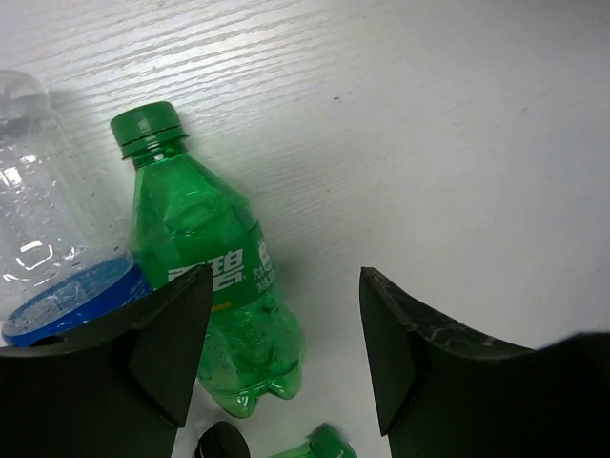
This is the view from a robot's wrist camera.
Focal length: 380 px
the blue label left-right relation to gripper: left
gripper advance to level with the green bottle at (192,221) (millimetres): 27
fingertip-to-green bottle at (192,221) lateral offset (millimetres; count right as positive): -42
